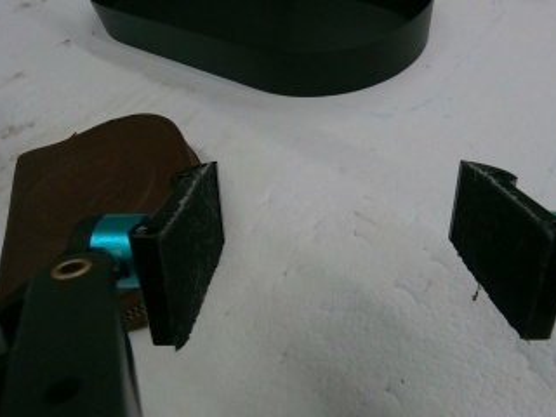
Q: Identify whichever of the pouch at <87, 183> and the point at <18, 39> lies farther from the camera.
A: the point at <18, 39>
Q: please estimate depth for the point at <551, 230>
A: ~6.7 cm
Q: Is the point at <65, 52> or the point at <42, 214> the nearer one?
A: the point at <42, 214>
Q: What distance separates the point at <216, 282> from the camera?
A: ~16.0 cm
